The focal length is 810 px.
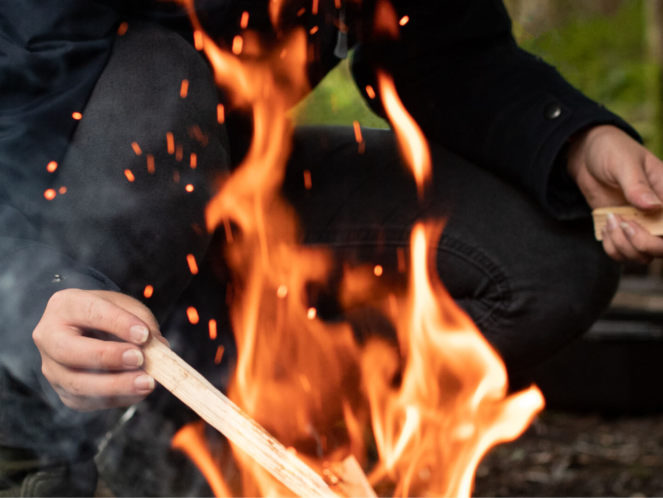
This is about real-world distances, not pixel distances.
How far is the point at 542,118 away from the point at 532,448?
0.86 m

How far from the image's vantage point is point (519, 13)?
4.75 meters

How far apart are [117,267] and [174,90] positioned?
224mm

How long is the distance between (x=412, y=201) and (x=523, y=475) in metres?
0.64

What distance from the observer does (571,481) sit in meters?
1.53

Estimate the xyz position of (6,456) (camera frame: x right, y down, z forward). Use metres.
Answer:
(-0.41, 0.26, 1.02)

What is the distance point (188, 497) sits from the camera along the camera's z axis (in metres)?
1.27

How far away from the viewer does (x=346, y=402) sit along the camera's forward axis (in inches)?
51.5

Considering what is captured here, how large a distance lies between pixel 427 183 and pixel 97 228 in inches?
21.9

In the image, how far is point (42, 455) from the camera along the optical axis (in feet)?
3.36

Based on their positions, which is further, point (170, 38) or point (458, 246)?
point (458, 246)

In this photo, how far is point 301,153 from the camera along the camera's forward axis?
53.0 inches

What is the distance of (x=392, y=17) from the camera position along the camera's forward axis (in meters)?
1.33

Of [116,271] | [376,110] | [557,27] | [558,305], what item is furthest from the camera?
[557,27]

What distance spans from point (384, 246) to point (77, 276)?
573 millimetres

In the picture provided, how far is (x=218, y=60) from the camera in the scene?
1129 mm

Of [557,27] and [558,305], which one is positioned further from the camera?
[557,27]

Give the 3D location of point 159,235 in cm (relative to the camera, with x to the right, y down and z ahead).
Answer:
(-21, -2, 98)

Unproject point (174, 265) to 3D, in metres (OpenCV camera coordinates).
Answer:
(-0.20, 0.02, 1.02)

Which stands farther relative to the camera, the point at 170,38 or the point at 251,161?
the point at 251,161

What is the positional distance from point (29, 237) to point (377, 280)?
0.58 metres

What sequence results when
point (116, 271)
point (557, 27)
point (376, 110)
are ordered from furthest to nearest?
1. point (557, 27)
2. point (376, 110)
3. point (116, 271)

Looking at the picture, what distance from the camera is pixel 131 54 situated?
39.0 inches
